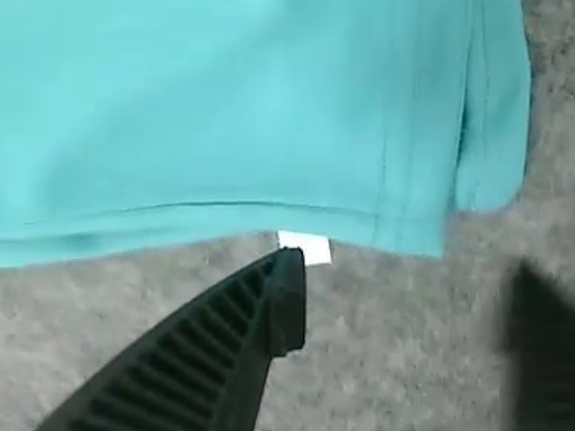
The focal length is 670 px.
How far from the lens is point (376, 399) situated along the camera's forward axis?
0.685ft

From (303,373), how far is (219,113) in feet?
0.272

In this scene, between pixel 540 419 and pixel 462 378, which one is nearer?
pixel 540 419

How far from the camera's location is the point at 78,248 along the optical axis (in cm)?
20.1

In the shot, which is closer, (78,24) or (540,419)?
(540,419)

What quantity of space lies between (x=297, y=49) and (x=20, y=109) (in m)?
0.076

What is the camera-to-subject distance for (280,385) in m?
0.210

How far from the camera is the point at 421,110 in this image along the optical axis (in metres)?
0.180

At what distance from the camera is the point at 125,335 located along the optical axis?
0.208 m

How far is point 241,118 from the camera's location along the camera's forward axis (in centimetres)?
18.4

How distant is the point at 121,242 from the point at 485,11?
12.1cm

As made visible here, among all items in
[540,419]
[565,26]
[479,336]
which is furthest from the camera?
[479,336]

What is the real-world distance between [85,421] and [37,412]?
141 millimetres

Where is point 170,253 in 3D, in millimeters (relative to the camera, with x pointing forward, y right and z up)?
(199, -34, -11)

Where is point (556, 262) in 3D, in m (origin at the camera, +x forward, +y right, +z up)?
(0.191, 0.078, -0.014)

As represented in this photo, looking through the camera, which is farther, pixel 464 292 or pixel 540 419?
pixel 464 292

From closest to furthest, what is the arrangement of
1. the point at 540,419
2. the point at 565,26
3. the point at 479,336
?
the point at 540,419, the point at 565,26, the point at 479,336

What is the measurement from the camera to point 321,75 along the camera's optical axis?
0.179m

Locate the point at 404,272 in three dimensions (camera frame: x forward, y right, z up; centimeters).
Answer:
(19.5, 3.4, -1.7)

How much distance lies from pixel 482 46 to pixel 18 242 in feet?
0.463

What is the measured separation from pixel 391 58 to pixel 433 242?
0.178ft

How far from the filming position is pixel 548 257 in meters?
0.190

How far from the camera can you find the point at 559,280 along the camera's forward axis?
0.193 m
